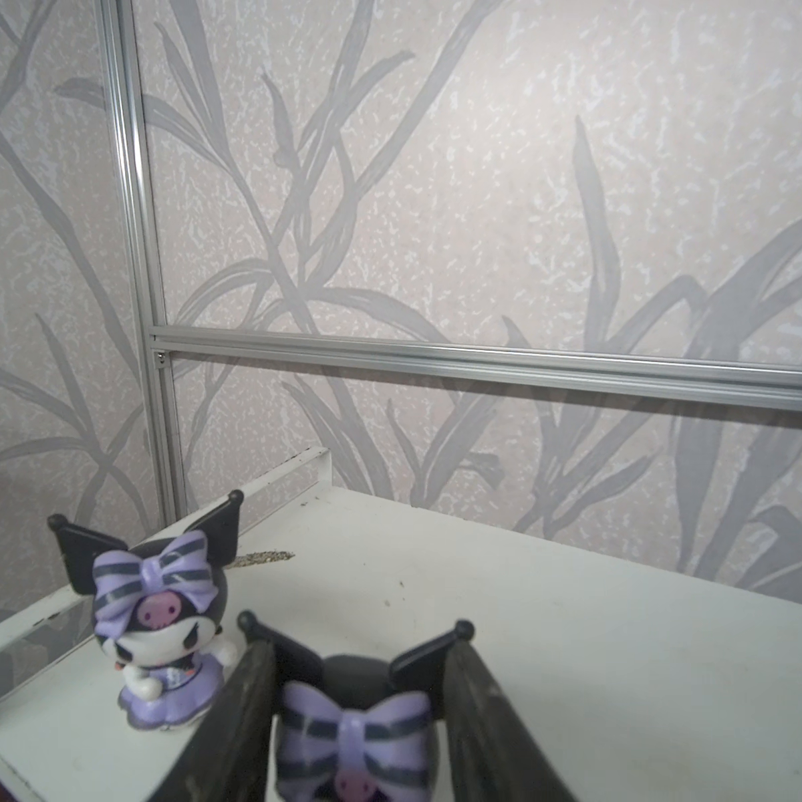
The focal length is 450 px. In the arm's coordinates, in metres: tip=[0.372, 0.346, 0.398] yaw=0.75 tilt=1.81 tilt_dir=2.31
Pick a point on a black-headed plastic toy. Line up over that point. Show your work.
Black-headed plastic toy: at (359, 711)
Where the gripper would land: (348, 666)
Gap right in the picture ≈ 0.002 m
Gap up in the picture ≈ -0.007 m
Picture right, in the arm's axes = (cos(yaw), sin(yaw)) = (cos(0.75), sin(0.75)) = (0.732, 0.682)
Picture up, in the arm's axes = (-sin(yaw), cos(yaw)) = (-0.682, 0.732)
Move = gap right × picture right + gap up × picture up = 0.002 × (0.732, 0.682) + (-0.007) × (-0.682, 0.732) = (0.006, -0.004) m
Target = tip + move = (0.372, 0.346) + (0.006, -0.004) = (0.378, 0.342) m
Distance to move = √(0.006² + (-0.004)²) = 0.007 m
Lined up to begin with (within 0.02 m)? 0.007 < 0.02, so yes
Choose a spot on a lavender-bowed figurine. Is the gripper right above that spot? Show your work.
Lavender-bowed figurine: at (158, 586)
Where the gripper would land: (348, 666)
Gap right in the picture ≈ -0.052 m
Gap up in the picture ≈ 0.031 m
Picture right, in the arm's axes = (cos(yaw), sin(yaw)) = (cos(0.75), sin(0.75)) = (0.732, 0.682)
Picture up, in the arm's axes = (-sin(yaw), cos(yaw)) = (-0.682, 0.732)
Move = gap right × picture right + gap up × picture up = -0.052 × (0.732, 0.682) + 0.031 × (-0.682, 0.732) = (-0.059, -0.013) m
Target = tip + move = (0.372, 0.346) + (-0.059, -0.013) = (0.313, 0.333) m
Distance to move = √((-0.059)² + (-0.013)²) = 0.060 m
Lined up (within 0.02 m)? 0.060 ≥ 0.02, so no
